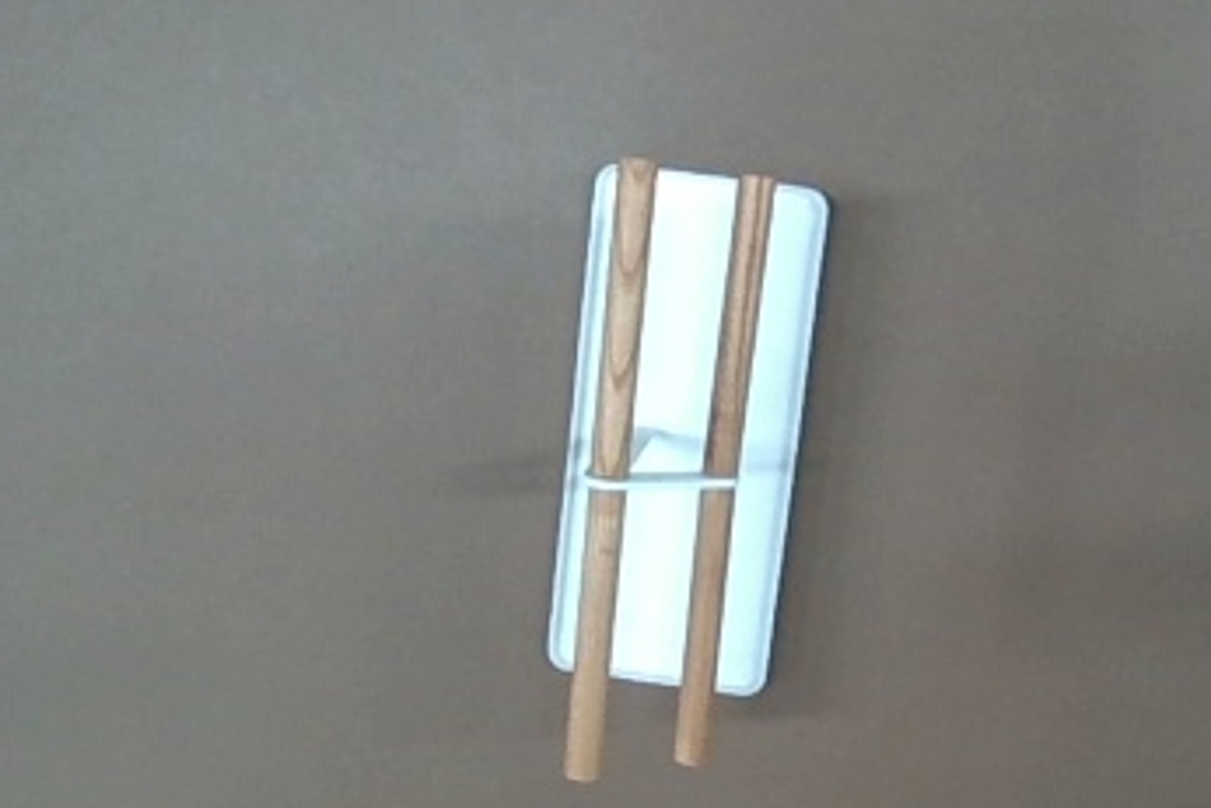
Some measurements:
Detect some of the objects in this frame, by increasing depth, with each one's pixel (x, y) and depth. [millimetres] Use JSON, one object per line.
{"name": "wooden stick", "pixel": [635, 190], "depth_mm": 494}
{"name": "wooden stick", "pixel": [750, 239], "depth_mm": 519}
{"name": "white rectangular tray", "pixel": [687, 257], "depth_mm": 609}

